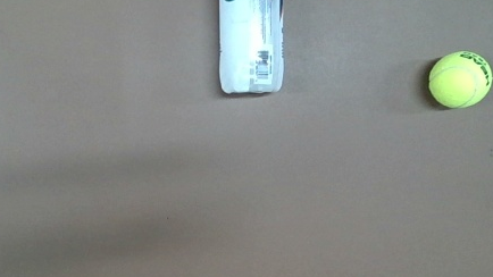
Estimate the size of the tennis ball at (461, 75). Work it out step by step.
Real size: about 6.4 cm
Endpoints: (461, 51), (461, 107)
Size in pixels = 107 - 51 = 56 px
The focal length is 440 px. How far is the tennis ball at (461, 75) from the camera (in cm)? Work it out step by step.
Depth = focal length * real size / size in pixels = 440 * 6.4 / 56 = 50.3 cm
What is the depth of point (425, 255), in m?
0.585
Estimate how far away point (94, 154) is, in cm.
57.3
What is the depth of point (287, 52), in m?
0.550
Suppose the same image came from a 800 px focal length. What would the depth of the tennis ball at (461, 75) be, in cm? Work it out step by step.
Depth = focal length * real size / size in pixels = 800 * 6.4 / 56 = 91.4 cm
